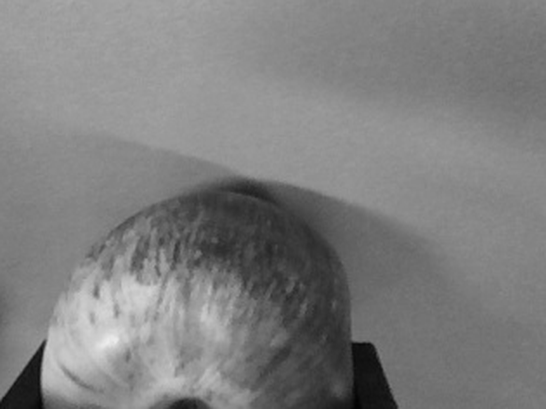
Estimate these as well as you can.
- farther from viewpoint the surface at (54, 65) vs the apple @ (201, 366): the surface at (54, 65)
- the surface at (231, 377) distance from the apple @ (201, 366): 0.6 centimeters
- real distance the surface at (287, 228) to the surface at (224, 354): 3.7 centimeters
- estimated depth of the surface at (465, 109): 16.3 centimeters
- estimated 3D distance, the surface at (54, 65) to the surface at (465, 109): 10.6 centimeters
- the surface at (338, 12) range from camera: 15.8 centimeters
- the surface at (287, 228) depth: 14.9 centimeters
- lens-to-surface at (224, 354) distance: 12.2 centimeters
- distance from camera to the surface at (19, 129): 18.1 centimeters
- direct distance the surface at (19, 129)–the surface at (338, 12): 9.2 centimeters
